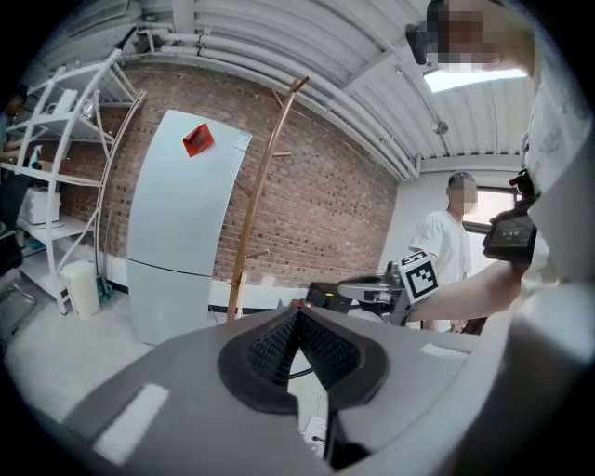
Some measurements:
How far apart are the coat stand located at [257, 201] and the spot at [376, 261] in real space, point to point?
A: 11.54 meters B: 5.38 meters C: 24.74 meters D: 2.51 meters
D: 2.51 meters
Depth to the coat stand located at [257, 201], please.
A: 0.67 meters B: 0.47 meters
B: 0.47 meters
How far off is the spot at [397, 178] from whoever took this picture?
A: 1.51 meters B: 2.22 meters
B: 2.22 meters
distance camera the spot at [212, 240]
A: 1.19 meters B: 0.69 meters C: 0.40 meters D: 0.23 meters
B: 0.69 meters
I need the actual distance from the spot at [259, 212] to the spot at [324, 158], not the on-screen one.
A: 1.02 meters B: 0.48 meters C: 0.70 meters
A: 1.02 meters
Could you estimate how far the spot at [324, 158] is from the camera?
A: 3.25 meters B: 1.54 meters C: 0.73 meters
B: 1.54 meters
Based on this photo, what's the distance between the spot at [197, 279] and the spot at [369, 241]?
A: 17.88 meters B: 9.02 meters C: 2.29 meters D: 4.55 meters
C: 2.29 meters
How far away from the viewer does the spot at [369, 241] sit?
A: 2.15 meters B: 3.75 meters
A: 2.15 meters
